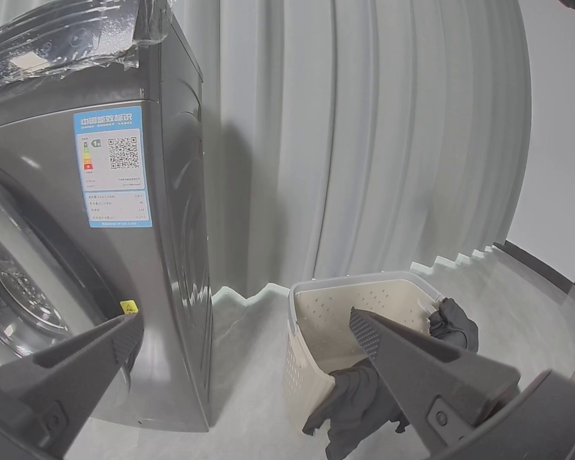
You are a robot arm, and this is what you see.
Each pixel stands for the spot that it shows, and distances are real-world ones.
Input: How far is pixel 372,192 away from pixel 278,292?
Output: roughly 59.6 centimeters
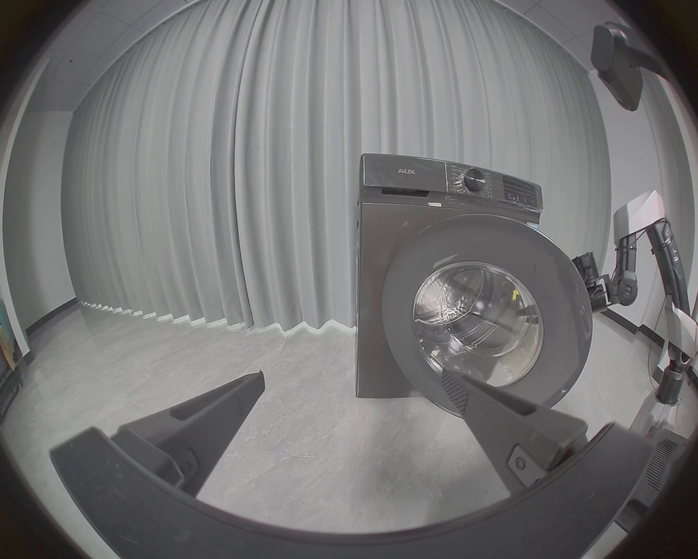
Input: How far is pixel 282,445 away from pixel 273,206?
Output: roughly 103.1 centimeters
